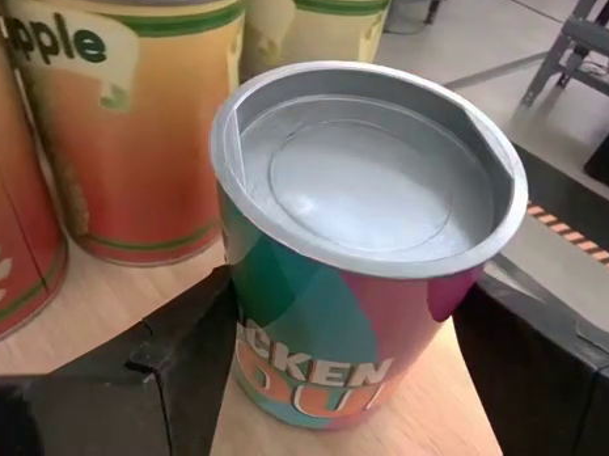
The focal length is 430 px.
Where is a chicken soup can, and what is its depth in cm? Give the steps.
Location: (368, 169)
Endpoints: (356, 63), (394, 389)
Span in pixels = √((394 − 356)² + (389 − 63)²) = 328 px
True span ≈ 8.5 cm
Depth = focal length × true span ÷ span in pixels = 430 × 8.5 ÷ 328 = 11.1 cm
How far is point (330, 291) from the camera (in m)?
0.076
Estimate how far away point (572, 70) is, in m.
2.642
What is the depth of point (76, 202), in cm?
14.0
